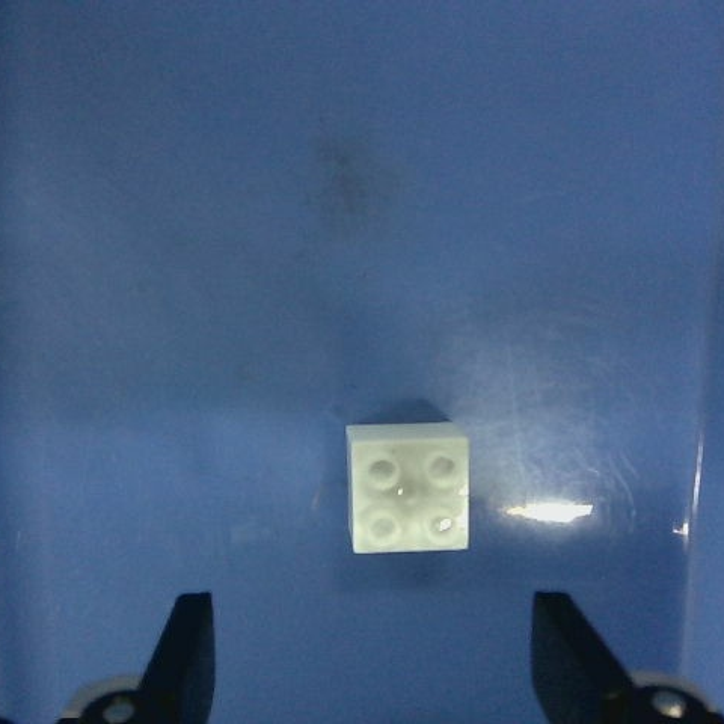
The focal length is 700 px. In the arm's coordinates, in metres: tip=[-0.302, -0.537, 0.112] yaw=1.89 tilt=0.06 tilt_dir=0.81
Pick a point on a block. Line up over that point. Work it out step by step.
Block: at (408, 468)
Where the gripper would land: (366, 558)
Error right in the image ≈ 0.011 m
Error up in the image ≈ 0.024 m
Image right, in the arm's axes = (cos(yaw), sin(yaw)) = (cos(1.89), sin(1.89)) = (-0.314, 0.949)
Image up, in the arm's axes = (-sin(yaw), cos(yaw)) = (-0.949, -0.314)
Move = error right * image right + error up * image up = 0.011 * (-0.314, 0.949) + 0.024 * (-0.949, -0.314) = (-0.026, 0.003) m
Goal = tip + move = (-0.302, -0.537) + (-0.026, 0.003) = (-0.328, -0.534) m
Distance to move = sqrt((-0.026)^2 + 0.003^2) = 0.026 m
Lined up before moving (within 0.02 m)? 0.026 >= 0.02, so no
